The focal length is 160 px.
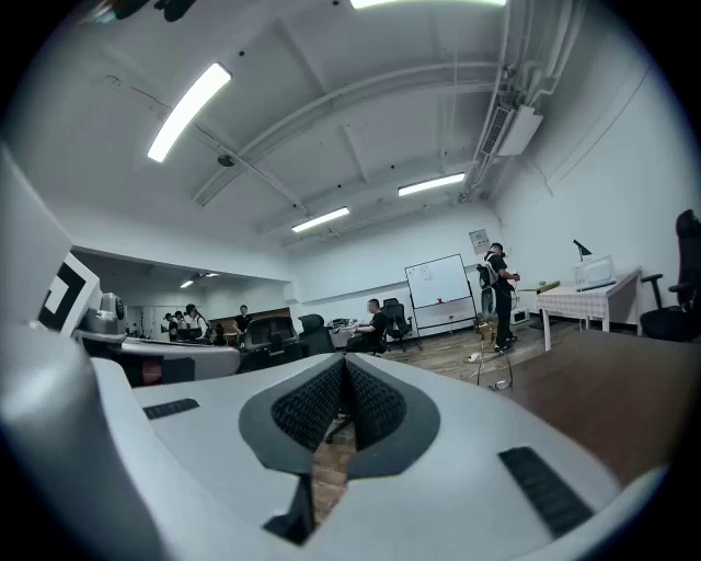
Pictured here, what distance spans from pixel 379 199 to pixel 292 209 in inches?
76.42

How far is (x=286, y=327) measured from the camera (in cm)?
103.2

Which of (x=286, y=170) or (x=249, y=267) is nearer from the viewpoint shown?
(x=286, y=170)

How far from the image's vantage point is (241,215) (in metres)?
3.149

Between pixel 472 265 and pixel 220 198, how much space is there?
5.548 meters

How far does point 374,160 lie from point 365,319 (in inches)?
136.79

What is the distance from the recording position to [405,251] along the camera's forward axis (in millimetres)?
3890

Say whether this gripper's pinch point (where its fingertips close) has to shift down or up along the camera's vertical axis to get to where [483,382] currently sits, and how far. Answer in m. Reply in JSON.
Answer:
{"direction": "down", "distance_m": 1.124}

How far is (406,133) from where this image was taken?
79.73 inches

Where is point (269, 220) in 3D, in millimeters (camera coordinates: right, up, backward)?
(-1825, 1293, -3610)

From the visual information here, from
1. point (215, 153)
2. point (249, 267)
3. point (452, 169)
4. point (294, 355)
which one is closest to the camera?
point (294, 355)

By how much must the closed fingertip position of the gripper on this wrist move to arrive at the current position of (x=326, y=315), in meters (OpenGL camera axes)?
(-0.545, -1.032, -4.322)

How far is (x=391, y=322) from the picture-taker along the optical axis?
11.120ft

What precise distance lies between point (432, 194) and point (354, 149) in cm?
218.7

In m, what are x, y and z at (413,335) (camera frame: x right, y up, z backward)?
(1.574, -1.436, -3.641)

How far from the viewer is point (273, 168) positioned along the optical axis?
230.5 cm

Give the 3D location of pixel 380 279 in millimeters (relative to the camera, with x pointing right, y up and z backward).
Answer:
(825, -113, -4020)

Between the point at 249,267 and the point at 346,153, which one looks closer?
the point at 346,153

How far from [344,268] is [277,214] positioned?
6.973 feet

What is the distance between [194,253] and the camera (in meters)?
2.263

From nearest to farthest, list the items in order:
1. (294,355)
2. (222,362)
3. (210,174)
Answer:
(222,362) < (294,355) < (210,174)

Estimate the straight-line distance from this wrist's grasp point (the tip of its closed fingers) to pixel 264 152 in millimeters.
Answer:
2702

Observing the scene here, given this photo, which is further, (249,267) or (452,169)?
(249,267)

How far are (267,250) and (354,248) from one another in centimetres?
226.3

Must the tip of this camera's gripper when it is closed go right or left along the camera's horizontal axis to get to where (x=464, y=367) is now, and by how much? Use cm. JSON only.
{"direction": "right", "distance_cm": 159.2}

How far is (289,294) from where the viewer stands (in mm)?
4650

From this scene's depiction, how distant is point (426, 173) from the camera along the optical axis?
8.564ft
